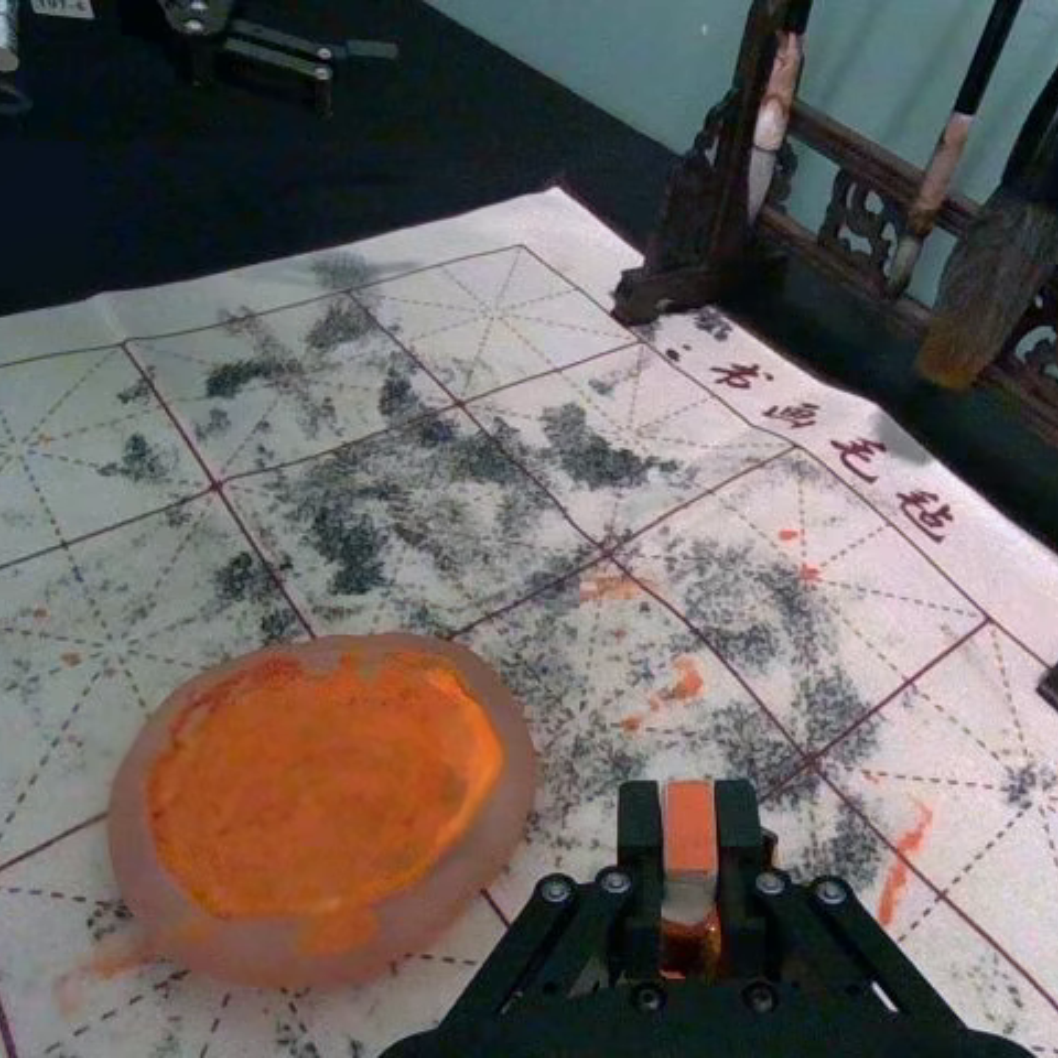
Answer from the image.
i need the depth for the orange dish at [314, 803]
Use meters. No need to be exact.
0.21 meters.
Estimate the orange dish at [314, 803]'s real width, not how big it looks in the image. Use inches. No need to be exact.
4 inches.
